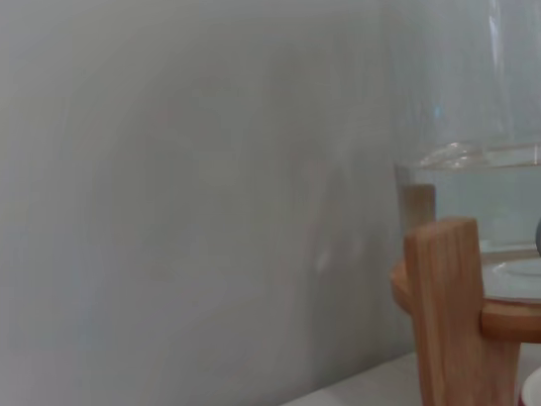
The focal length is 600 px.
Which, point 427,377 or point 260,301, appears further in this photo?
point 260,301

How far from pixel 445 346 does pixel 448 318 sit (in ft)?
0.04

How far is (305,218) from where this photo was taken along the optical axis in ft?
1.39

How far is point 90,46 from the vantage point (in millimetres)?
335

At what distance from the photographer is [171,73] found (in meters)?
0.36

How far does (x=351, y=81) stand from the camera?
433 mm

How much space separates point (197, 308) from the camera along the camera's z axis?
38.6cm

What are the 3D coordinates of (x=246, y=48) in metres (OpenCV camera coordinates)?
(-0.015, -0.099, 0.386)

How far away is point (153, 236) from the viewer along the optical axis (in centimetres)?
36.6

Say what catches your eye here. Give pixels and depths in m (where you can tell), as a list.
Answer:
- wooden stand (451, 328): 0.251 m
- jar (510, 89)

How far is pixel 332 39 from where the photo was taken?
421mm

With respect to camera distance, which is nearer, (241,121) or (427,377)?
(427,377)

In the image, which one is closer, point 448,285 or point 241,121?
point 448,285

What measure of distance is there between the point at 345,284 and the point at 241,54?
183mm

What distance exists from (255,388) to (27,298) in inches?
6.54

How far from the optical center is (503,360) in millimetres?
272

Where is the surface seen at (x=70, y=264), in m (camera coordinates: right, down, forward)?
(-0.113, 0.035, 0.342)

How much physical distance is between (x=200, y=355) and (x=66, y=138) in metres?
0.16
